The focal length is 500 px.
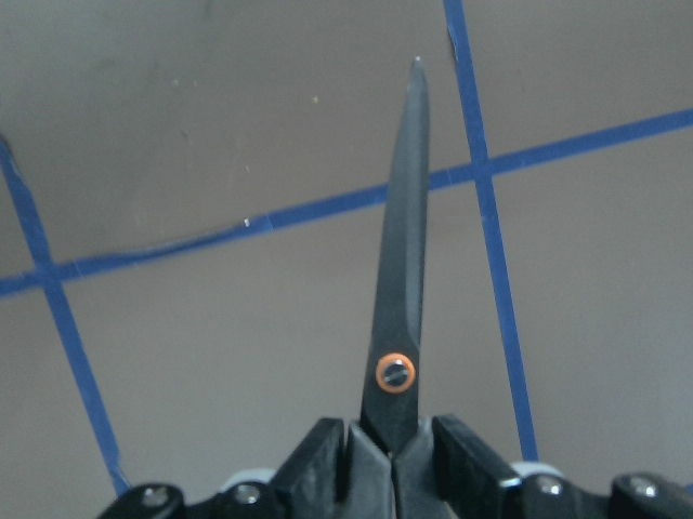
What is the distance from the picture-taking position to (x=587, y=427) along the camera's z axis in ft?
1.03

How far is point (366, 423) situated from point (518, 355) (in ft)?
0.61

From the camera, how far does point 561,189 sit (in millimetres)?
286

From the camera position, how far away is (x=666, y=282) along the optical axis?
304mm

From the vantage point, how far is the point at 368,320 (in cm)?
28.6

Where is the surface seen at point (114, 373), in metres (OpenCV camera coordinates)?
(-0.127, 0.061, 0.274)

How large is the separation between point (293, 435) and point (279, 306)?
0.254ft

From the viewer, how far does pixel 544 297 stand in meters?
0.30

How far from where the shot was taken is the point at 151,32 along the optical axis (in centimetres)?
24.9

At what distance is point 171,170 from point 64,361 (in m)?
0.12

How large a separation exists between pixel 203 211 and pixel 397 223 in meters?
0.15

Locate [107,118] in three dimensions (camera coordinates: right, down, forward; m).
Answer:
(-0.121, -0.072, 0.253)

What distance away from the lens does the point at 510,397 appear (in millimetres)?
305

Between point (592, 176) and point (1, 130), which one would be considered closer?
point (1, 130)

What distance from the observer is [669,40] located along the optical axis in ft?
0.92

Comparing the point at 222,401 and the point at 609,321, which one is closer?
the point at 222,401

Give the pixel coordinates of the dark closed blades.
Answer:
[400,271]

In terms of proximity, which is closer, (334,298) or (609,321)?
(334,298)
